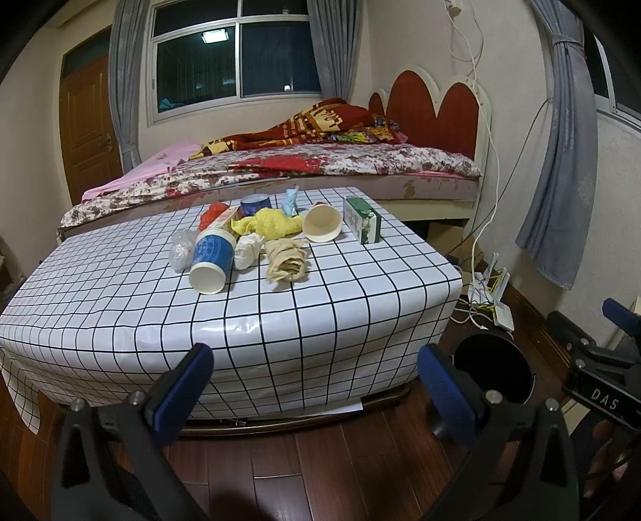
what is distance of the checked table seen at (281, 329) to the camera -> 29.1 centimeters
is the crumpled brown paper bag seen at (287, 261) nearer to camera compared to the bed seen at (321, 164) -> yes
Is the yellow wrapper seen at (273, 225) nearer to the camera than the blue paper cup seen at (212, 257), or the other way round? -> the blue paper cup
What's the distance to the tipped paper cup seen at (323, 223) from the camera position? -> 43.6 centimeters
Say the depth of the green carton seen at (363, 220). -> 40.6 centimeters
Depth of the spot at pixel (239, 387) minus depth of the spot at pixel (169, 348)? -> 7.0 centimeters
